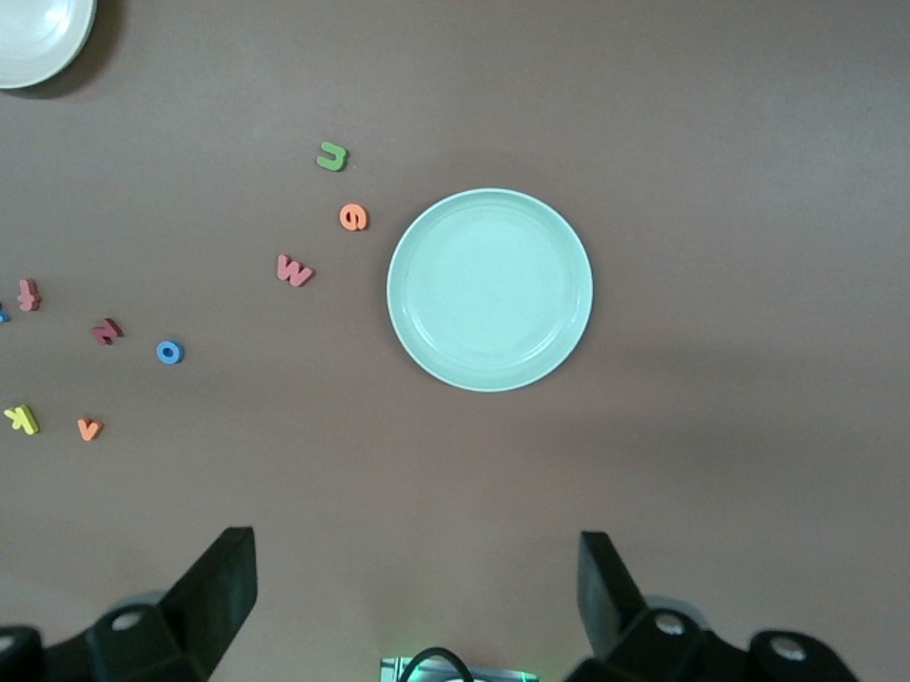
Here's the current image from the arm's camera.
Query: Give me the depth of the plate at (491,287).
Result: 55.1 cm
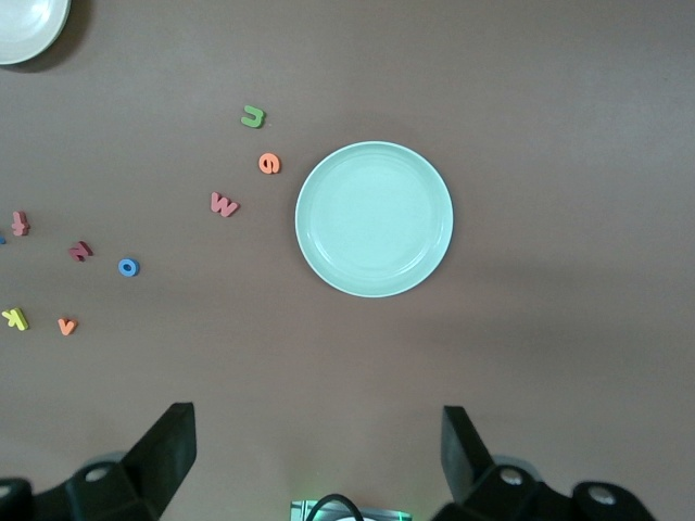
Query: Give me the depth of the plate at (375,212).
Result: 54.6 cm
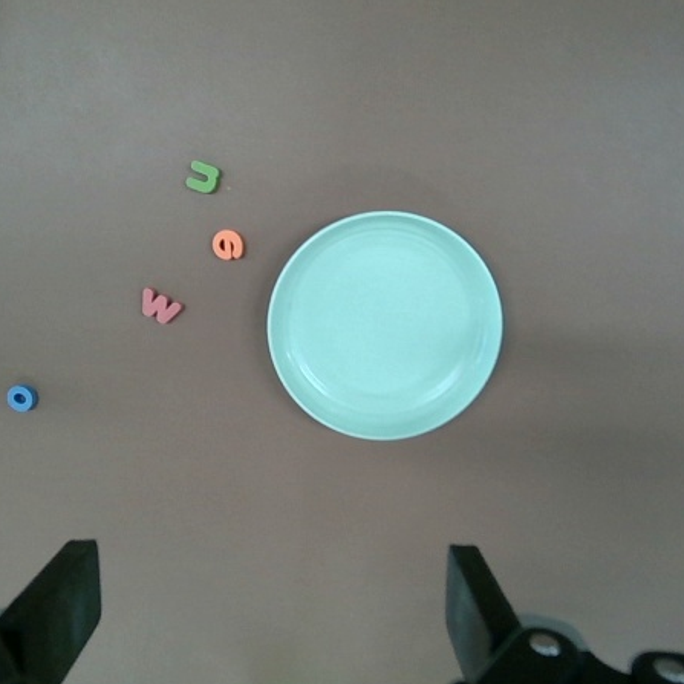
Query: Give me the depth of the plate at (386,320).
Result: 52.1 cm
